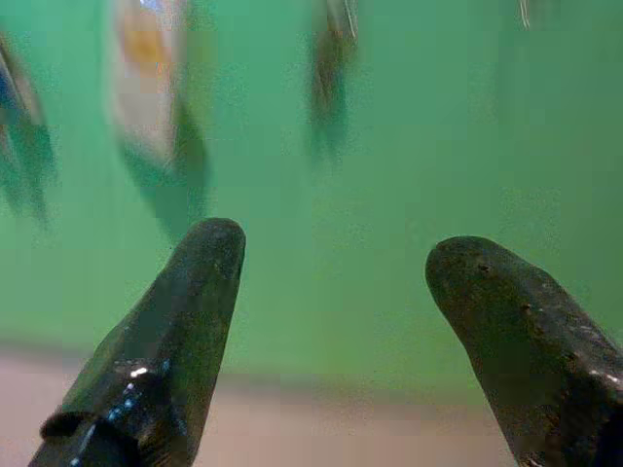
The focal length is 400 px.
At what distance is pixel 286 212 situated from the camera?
0.25 metres

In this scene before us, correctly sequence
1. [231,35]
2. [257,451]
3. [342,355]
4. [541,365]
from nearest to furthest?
[541,365] → [231,35] → [342,355] → [257,451]

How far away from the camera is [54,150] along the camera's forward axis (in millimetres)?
233

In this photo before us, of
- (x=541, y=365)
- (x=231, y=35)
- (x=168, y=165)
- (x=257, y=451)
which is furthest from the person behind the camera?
(x=257, y=451)

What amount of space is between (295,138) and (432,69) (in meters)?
0.08

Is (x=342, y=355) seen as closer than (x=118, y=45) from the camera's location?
No

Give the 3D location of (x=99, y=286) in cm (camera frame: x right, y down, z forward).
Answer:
(-15.0, 4.0, 27.9)

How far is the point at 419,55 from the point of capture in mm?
207

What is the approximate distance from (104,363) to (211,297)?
21 millimetres

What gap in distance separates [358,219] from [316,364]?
12.8 centimetres

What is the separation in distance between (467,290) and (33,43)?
9.64 inches

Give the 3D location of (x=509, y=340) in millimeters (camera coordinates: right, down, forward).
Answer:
(36, 20, 72)

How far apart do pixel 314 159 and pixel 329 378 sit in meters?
0.18

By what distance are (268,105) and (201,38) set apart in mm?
47

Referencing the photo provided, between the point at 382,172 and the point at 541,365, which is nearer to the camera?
the point at 541,365

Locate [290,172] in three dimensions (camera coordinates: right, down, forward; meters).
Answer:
(-0.012, -0.035, 0.237)

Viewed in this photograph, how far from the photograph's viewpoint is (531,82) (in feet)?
0.70

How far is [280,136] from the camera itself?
0.23 metres

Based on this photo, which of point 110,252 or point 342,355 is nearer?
point 110,252

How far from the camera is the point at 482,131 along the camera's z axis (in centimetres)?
22.7

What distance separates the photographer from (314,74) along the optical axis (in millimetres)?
211

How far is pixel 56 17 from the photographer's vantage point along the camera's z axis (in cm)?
20.2

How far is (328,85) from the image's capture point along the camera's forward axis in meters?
0.21
